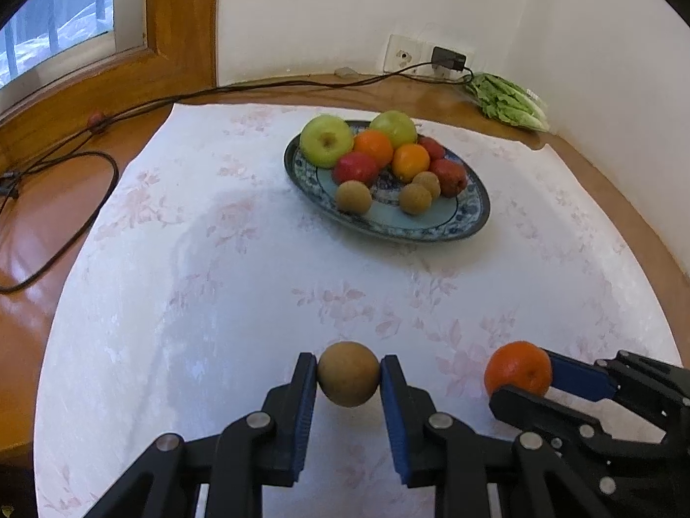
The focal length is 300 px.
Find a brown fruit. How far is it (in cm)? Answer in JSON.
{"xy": [348, 382], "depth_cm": 10.8}
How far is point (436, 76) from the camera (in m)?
0.555
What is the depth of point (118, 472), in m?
0.093
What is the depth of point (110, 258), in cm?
15.9
